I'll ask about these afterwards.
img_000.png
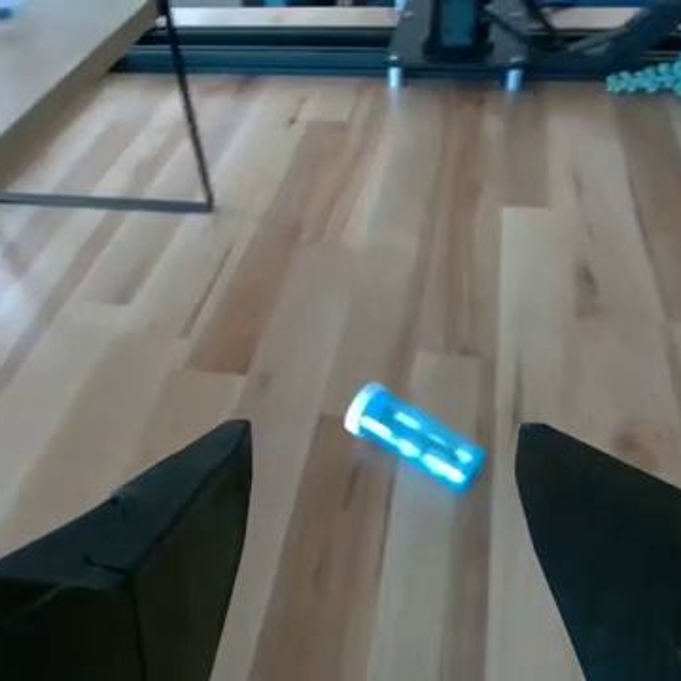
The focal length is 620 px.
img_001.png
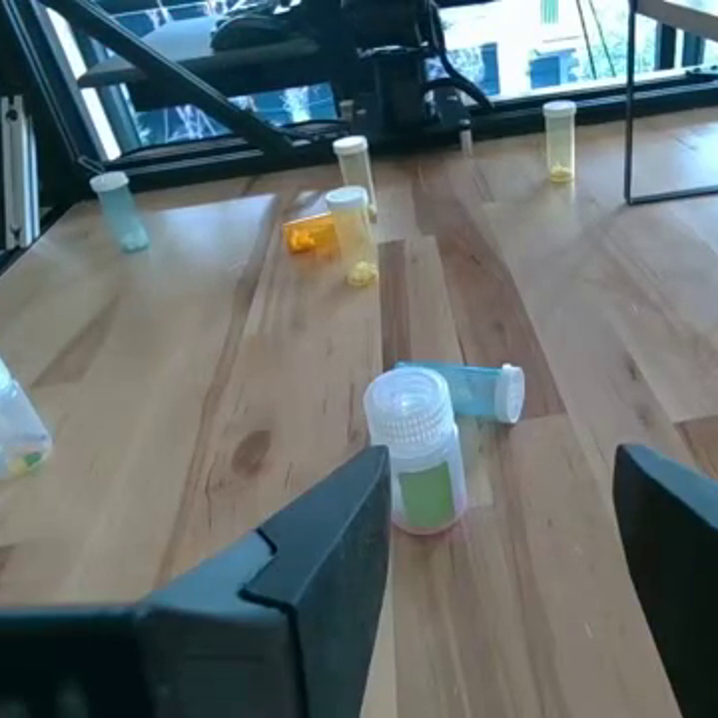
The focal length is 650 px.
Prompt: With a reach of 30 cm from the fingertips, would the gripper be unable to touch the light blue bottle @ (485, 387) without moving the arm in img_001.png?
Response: No.

